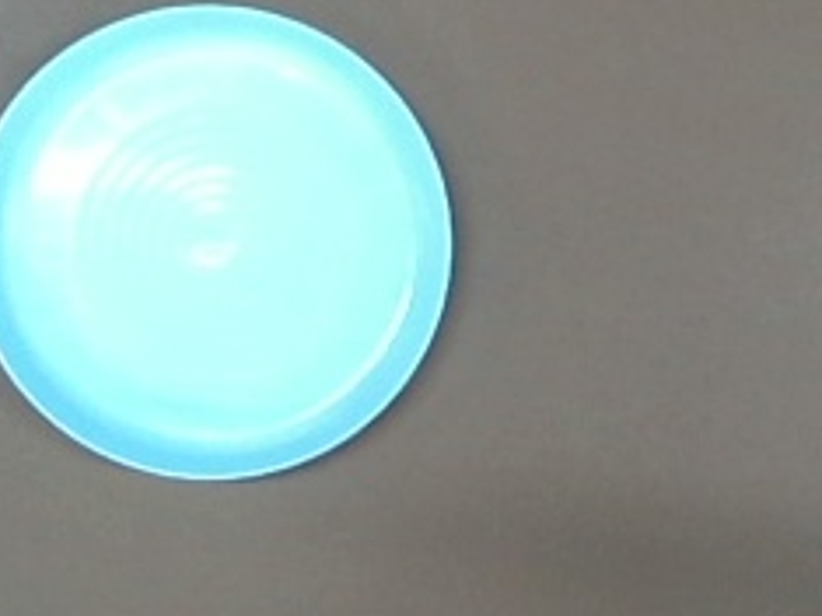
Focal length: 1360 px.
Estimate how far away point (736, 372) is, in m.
0.58
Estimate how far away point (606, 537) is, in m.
0.57
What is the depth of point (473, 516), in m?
0.57
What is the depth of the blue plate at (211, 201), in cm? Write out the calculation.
Actual span: about 18.6 cm
Opposite edges: (209, 8), (209, 477)
Span in the image = 477 - 8 = 469 px
Depth = focal length * actual span / span in the image = 1360 * 18.6 / 469 = 53.9 cm
